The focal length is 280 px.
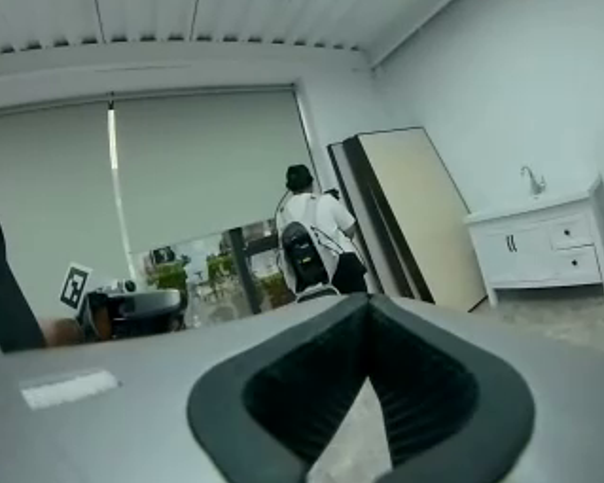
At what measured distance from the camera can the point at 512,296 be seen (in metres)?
2.129

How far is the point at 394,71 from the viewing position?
2825 millimetres

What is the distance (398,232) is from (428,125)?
1316mm

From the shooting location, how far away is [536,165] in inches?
70.54

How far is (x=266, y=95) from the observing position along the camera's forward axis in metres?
2.769

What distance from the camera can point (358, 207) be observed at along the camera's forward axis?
2.653 meters

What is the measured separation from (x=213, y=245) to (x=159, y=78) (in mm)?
1535

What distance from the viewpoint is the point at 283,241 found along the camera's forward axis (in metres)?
1.942

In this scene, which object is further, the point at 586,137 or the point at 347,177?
the point at 347,177

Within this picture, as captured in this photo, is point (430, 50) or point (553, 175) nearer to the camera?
point (553, 175)

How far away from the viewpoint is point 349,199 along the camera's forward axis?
265.0 cm

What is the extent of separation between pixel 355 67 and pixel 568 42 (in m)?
2.307

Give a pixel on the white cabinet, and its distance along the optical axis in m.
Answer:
(546, 241), 1.576 m

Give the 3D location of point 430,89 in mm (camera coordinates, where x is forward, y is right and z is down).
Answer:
(2481, 1316, -1550)

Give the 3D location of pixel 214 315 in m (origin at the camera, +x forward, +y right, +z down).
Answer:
(2.589, -0.747, 0.643)

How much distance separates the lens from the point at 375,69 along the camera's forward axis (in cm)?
300.7

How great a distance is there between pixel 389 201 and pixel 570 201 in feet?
4.598

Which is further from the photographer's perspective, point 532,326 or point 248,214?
point 248,214
